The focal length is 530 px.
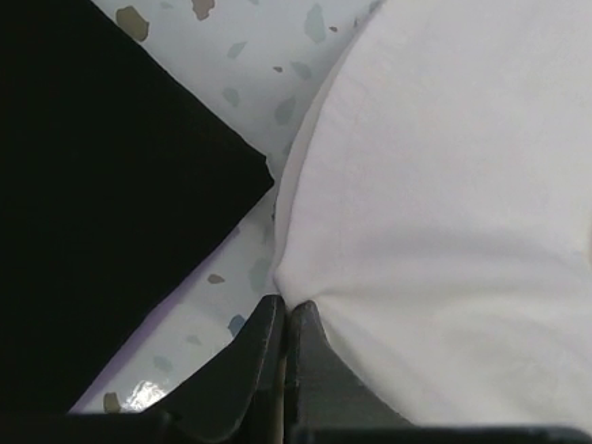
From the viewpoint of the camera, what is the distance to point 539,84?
0.339 m

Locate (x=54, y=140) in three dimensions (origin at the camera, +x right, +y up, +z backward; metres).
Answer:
(-0.107, 0.036, -0.239)

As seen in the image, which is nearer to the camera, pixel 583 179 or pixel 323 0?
pixel 323 0

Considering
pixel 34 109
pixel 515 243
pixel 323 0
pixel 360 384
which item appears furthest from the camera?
pixel 515 243

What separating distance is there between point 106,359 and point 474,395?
0.210 metres

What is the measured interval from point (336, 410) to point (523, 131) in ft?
1.017

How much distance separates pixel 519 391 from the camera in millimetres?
323

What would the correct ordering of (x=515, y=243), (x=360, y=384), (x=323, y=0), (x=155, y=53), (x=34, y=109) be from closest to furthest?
(x=360, y=384) < (x=34, y=109) < (x=155, y=53) < (x=323, y=0) < (x=515, y=243)

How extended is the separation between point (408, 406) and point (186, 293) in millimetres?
137

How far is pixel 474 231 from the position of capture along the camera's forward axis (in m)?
0.317

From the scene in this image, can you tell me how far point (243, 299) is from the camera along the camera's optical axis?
0.293 meters

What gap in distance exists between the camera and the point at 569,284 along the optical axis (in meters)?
0.337

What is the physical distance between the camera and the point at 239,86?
0.291 metres

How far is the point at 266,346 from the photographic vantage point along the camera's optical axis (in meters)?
0.104

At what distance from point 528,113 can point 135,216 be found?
252mm

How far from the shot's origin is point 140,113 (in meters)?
0.248

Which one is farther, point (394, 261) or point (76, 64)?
point (394, 261)

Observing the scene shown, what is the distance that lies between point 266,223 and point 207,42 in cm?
10.3

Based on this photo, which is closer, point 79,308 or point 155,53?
point 79,308

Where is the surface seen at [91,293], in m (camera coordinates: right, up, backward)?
(-0.093, -0.033, -0.243)

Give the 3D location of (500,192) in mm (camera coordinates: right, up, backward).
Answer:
(129, 19, -329)

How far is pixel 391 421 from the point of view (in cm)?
7.9

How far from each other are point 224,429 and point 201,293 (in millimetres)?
226
